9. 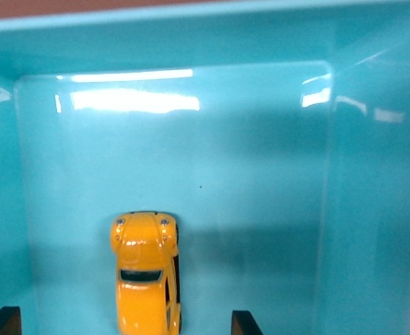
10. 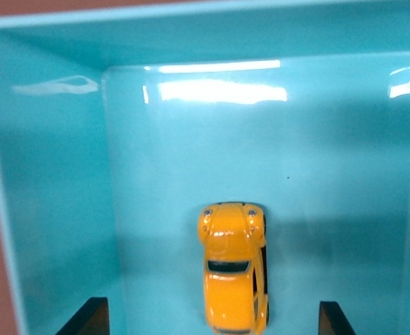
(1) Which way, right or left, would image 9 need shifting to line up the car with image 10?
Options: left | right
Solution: right
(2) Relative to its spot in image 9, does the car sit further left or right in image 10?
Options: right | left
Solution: right
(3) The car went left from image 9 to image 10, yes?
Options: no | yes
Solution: no
